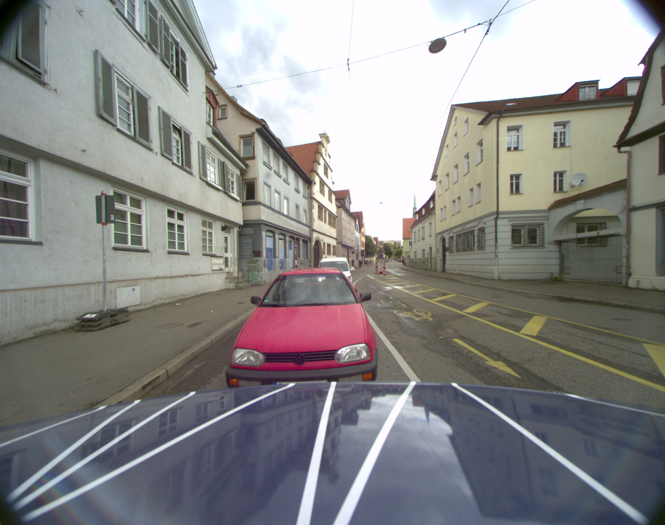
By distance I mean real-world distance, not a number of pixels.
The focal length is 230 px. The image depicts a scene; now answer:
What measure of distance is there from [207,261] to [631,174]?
1936cm

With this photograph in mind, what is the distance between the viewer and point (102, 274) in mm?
5864

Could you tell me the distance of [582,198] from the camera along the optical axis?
12841mm

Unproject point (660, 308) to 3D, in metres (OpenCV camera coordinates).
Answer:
(10.11, 1.41, 7.17)

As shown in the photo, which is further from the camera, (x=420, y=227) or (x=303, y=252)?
(x=420, y=227)

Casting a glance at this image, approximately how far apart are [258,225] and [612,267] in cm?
2215

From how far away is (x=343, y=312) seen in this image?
335 cm

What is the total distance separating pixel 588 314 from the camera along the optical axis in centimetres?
691

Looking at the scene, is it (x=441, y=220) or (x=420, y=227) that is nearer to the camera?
(x=441, y=220)

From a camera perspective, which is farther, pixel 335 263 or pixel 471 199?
pixel 471 199

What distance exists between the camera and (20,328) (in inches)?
167

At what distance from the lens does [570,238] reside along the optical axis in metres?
13.7

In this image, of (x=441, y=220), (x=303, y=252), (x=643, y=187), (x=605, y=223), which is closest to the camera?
(x=643, y=187)

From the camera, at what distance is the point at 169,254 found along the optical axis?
27.4ft

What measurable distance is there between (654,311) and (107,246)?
15383 millimetres

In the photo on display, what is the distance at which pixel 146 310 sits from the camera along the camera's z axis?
23.1ft

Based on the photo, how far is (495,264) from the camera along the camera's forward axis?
1559cm

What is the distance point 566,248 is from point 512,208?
13.7 ft

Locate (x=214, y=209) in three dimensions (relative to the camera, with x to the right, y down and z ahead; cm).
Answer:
(-537, -243, 1076)

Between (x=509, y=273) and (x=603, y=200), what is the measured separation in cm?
563

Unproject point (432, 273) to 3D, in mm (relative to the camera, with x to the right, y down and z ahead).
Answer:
(10788, 1171, 25383)

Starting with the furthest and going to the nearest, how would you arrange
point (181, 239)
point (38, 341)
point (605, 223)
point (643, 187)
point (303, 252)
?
point (303, 252) → point (605, 223) → point (643, 187) → point (181, 239) → point (38, 341)

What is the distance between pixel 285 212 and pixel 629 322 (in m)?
17.8
